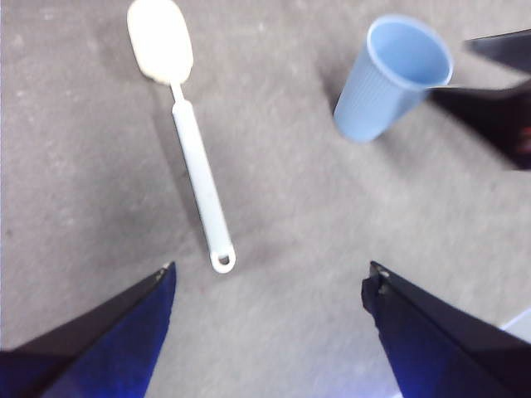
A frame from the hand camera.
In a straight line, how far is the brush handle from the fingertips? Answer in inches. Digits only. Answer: 8.3
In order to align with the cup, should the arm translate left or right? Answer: right
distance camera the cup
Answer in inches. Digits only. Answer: 13.7
